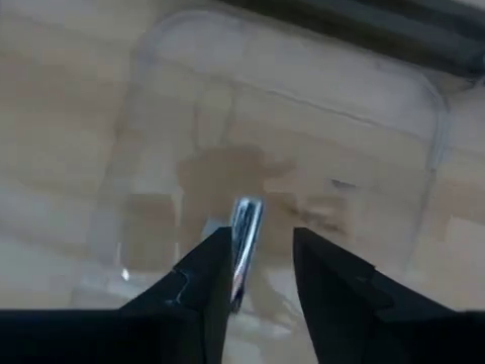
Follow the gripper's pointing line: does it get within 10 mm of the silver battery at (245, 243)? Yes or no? no
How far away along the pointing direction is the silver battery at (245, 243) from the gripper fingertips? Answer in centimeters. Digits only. 3.2
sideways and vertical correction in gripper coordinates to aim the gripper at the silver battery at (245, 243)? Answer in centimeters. left 0.4 / down 2.0
